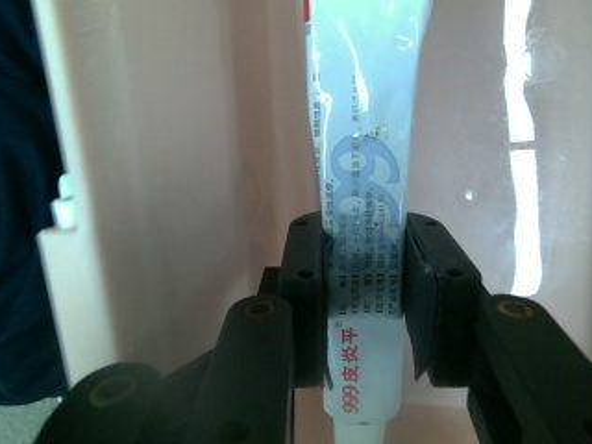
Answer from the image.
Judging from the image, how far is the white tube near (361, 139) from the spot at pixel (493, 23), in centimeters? Approx. 10.2 cm.
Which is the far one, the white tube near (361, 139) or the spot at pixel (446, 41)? The spot at pixel (446, 41).
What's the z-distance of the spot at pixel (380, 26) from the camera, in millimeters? Approx. 81 mm.
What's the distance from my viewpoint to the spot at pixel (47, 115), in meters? Approx. 0.262 m.
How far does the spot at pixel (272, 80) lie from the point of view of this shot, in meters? Approx. 0.175 m.
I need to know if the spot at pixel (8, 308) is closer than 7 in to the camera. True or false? False.
